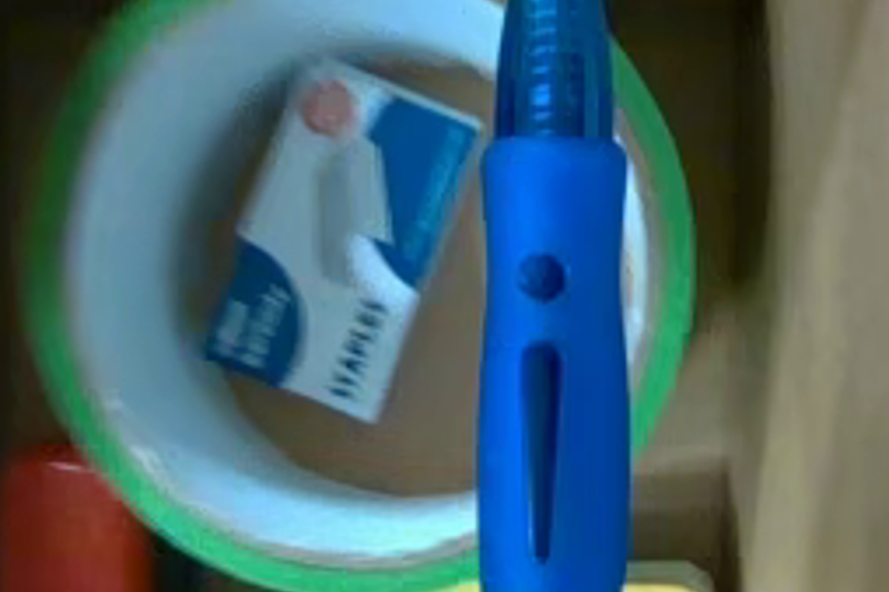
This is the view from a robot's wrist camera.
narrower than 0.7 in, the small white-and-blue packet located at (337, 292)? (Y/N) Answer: N.
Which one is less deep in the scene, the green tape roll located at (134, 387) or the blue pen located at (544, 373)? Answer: The blue pen.
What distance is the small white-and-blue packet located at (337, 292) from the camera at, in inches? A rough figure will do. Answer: 7 in.
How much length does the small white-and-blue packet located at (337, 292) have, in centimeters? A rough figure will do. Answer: 5 cm.
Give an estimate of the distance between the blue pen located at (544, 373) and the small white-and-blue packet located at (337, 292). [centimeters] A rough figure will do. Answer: 11 cm.
